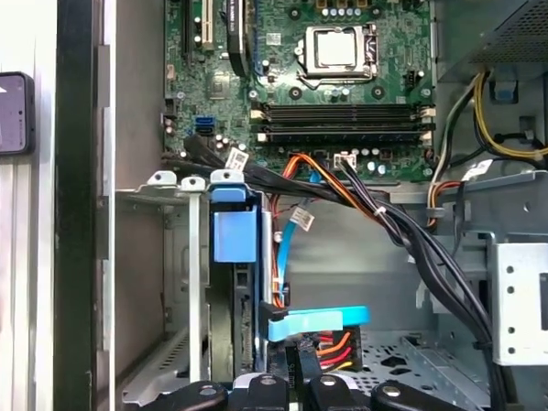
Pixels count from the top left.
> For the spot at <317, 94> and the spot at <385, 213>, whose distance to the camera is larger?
the spot at <317, 94>
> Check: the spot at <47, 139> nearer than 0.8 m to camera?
yes
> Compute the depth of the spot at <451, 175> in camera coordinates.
0.333 m
